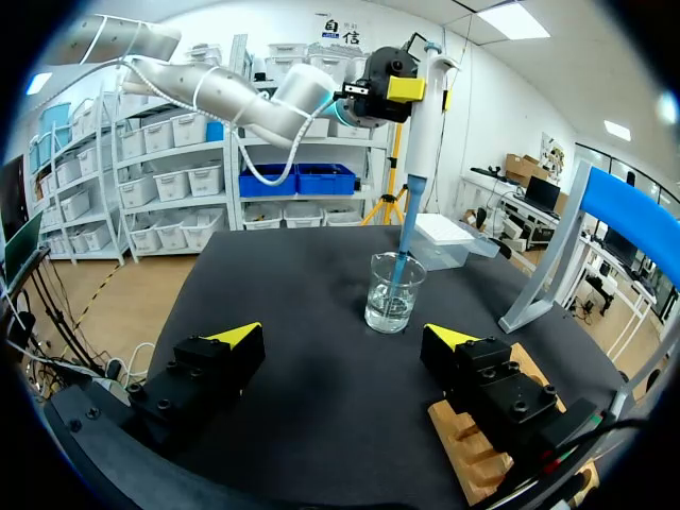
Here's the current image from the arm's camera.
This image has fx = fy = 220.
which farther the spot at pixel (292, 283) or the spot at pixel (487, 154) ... spot at pixel (487, 154)
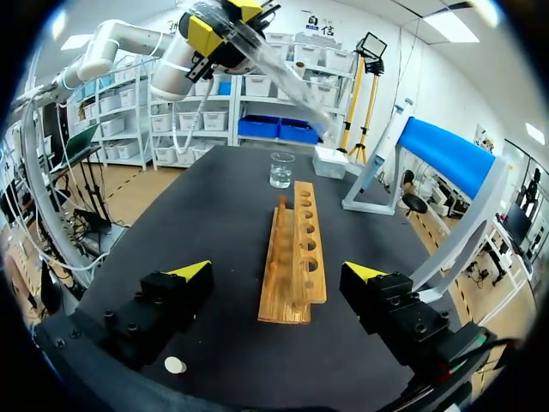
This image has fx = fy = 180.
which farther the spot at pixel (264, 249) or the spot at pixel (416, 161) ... spot at pixel (416, 161)
